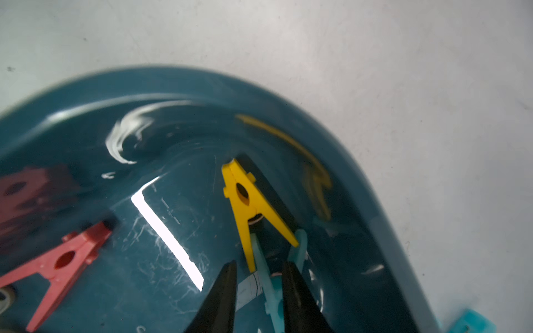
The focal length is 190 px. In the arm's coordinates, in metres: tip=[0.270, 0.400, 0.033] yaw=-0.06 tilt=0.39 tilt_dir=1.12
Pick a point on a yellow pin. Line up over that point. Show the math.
Yellow pin: at (248, 206)
Where the gripper would land: (260, 263)
Gap right in the picture ≈ -0.007 m
Gap up in the picture ≈ 0.031 m
Picture right, in the arm's axes = (cos(yaw), sin(yaw)) = (cos(-0.06), sin(-0.06)) = (0.998, -0.060)
Picture up, in the arm's axes = (-sin(yaw), cos(yaw)) = (0.060, 0.998)
Move = gap right × picture right + gap up × picture up = -0.007 × (0.998, -0.060) + 0.031 × (0.060, 0.998) = (-0.005, 0.031) m
New position = tip + move = (0.270, 0.400) + (-0.005, 0.031) = (0.265, 0.431) m
Length of the move = √((-0.005)² + 0.031²) = 0.031 m
Lined up already (within 0.02 m)? 0.031 ≥ 0.02, so no
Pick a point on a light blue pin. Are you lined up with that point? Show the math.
Light blue pin: at (271, 291)
Where the gripper would land: (260, 263)
Gap right in the picture ≈ 0.006 m
Gap up in the picture ≈ -0.015 m
Picture right, in the arm's axes = (cos(yaw), sin(yaw)) = (cos(-0.06), sin(-0.06)) = (0.998, -0.060)
Picture up, in the arm's axes = (-sin(yaw), cos(yaw)) = (0.060, 0.998)
Move = gap right × picture right + gap up × picture up = 0.006 × (0.998, -0.060) + (-0.015) × (0.060, 0.998) = (0.005, -0.015) m
New position = tip + move = (0.270, 0.400) + (0.005, -0.015) = (0.275, 0.385) m
Length of the move = √(0.005² + (-0.015)²) = 0.016 m
Lined up (within 0.02 m)? 0.016 < 0.02, so yes
